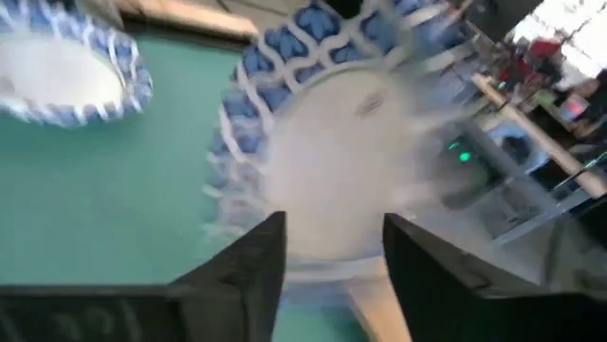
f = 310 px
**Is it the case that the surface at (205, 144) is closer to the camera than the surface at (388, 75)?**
No.

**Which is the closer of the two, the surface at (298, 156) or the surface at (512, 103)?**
the surface at (298, 156)

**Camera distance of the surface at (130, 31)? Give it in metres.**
The camera is 0.454 m from the surface at (130, 31).

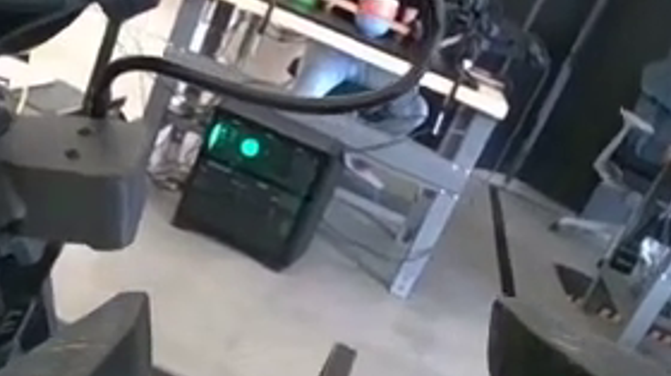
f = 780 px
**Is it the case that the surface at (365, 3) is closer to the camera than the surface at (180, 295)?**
No.

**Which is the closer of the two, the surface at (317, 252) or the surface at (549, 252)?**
the surface at (317, 252)

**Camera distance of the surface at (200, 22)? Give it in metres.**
The camera is 3.302 m from the surface at (200, 22).

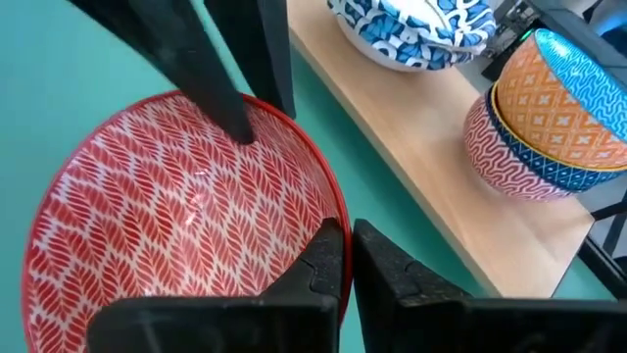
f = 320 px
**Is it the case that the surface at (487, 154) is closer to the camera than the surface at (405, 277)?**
No.

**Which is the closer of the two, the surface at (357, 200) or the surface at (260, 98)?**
the surface at (260, 98)

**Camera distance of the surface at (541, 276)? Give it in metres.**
The camera is 0.288 m from the surface at (541, 276).

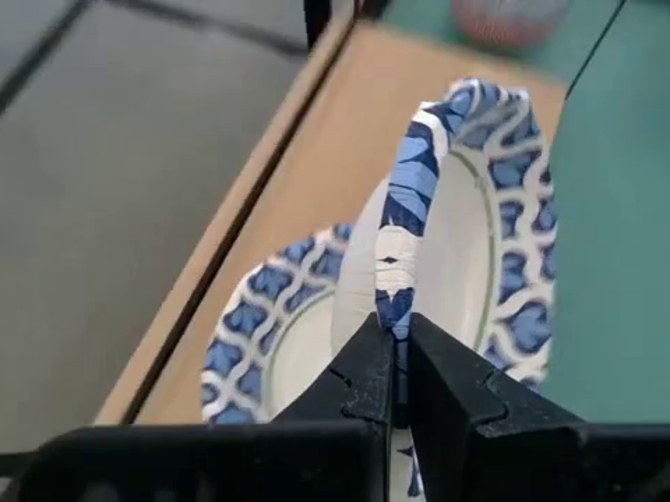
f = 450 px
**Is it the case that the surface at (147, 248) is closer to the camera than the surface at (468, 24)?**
No.

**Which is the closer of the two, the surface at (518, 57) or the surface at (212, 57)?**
the surface at (518, 57)

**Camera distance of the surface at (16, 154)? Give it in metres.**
The camera is 1.309 m from the surface at (16, 154).

